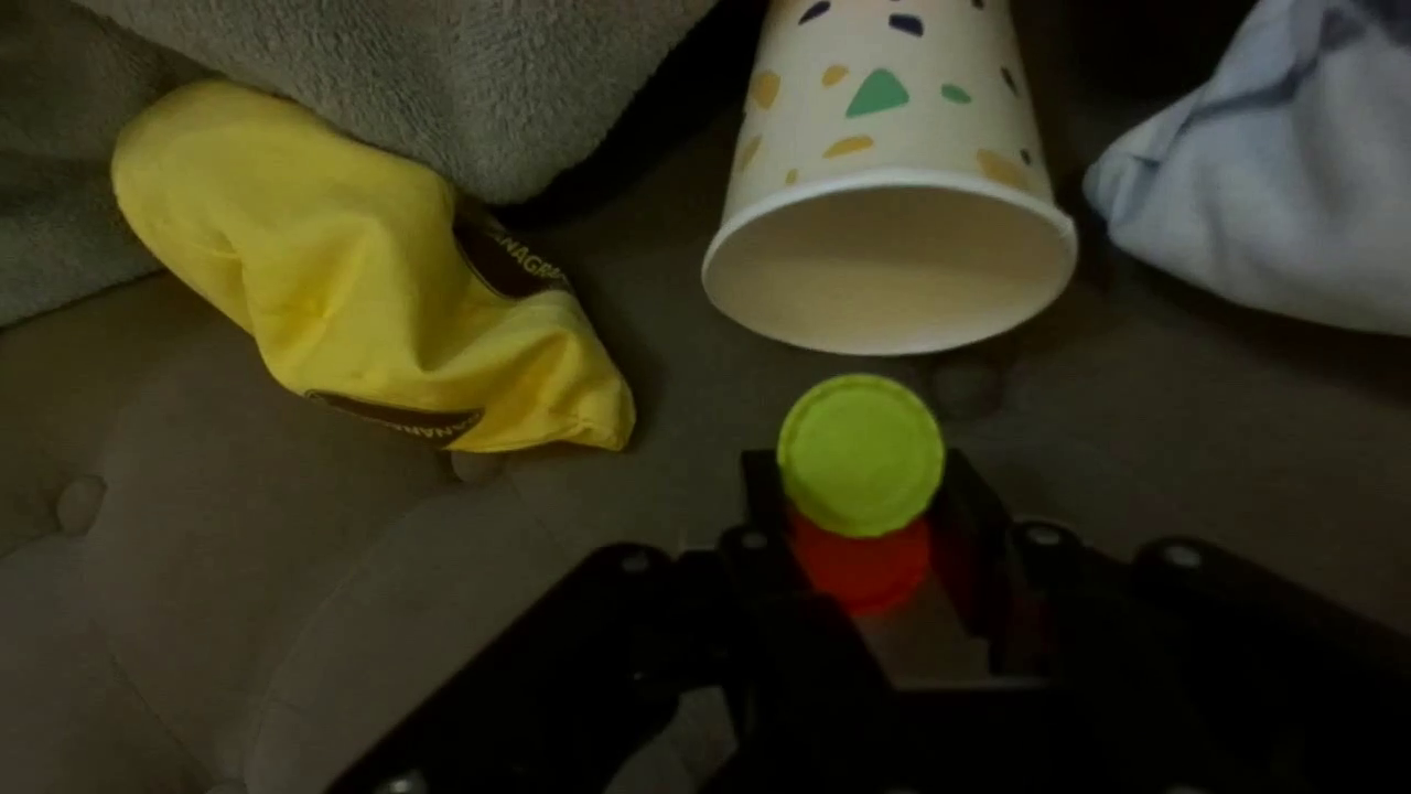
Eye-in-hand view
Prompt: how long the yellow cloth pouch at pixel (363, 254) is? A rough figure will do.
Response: 17 centimeters

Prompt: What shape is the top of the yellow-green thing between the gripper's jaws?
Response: Round, like a disc

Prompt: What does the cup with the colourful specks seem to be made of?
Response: It seems to be made of paper.

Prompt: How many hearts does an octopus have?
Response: An octopus has three hearts.

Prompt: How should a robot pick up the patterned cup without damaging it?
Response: Grip it gently around its sides, since squeezing too hard could crush it.

